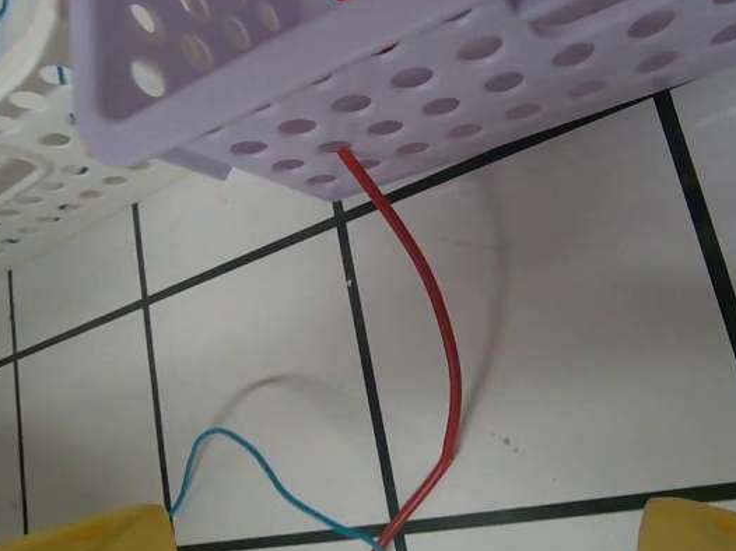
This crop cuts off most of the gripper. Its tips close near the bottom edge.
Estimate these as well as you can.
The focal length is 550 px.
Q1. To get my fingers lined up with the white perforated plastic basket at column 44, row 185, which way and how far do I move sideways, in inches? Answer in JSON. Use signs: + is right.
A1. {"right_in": -5}

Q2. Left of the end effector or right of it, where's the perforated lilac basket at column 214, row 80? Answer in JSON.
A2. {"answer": "left"}

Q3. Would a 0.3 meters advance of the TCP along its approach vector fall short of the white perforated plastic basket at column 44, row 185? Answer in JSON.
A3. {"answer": false}

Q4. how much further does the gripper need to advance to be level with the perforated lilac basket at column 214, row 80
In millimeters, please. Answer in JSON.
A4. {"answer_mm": 40}

